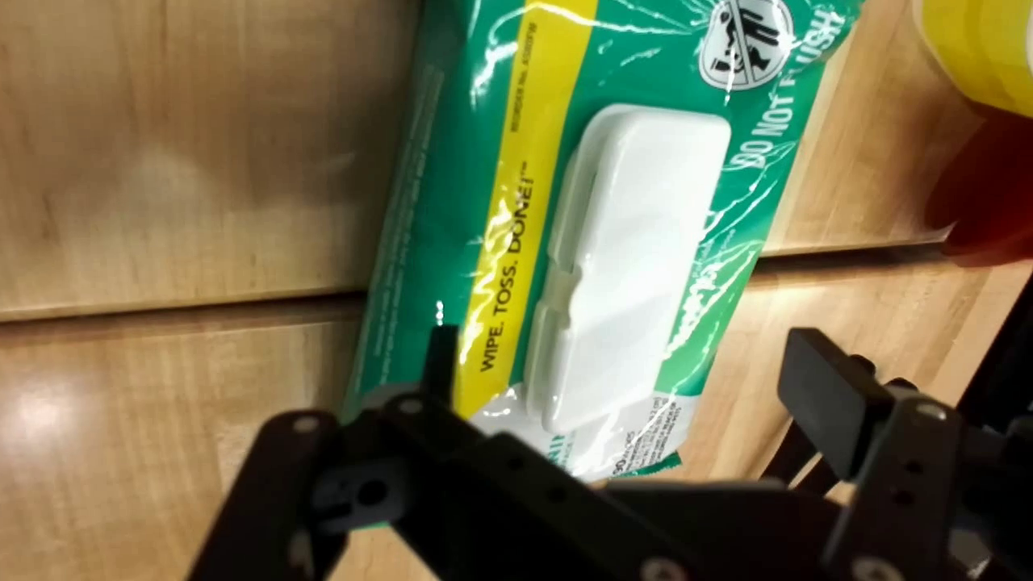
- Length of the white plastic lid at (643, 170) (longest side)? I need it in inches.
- roughly 4 inches
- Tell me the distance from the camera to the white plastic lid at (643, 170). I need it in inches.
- roughly 7 inches
